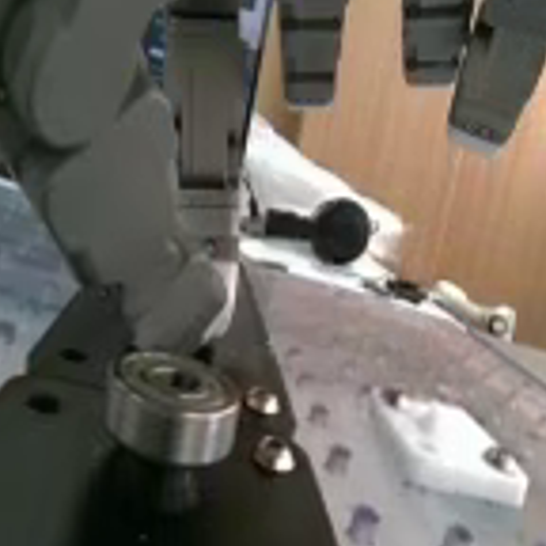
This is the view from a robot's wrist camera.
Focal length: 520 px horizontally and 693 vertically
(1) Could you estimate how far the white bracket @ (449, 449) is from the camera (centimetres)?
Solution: 15.4 centimetres
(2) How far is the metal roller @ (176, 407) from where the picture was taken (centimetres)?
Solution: 8.5 centimetres
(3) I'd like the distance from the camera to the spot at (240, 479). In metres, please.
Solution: 0.105 metres
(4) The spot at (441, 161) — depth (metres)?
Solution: 2.726 metres
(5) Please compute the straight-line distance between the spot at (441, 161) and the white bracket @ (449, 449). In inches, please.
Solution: 108.1 inches
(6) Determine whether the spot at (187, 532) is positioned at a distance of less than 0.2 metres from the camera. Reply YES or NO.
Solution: YES
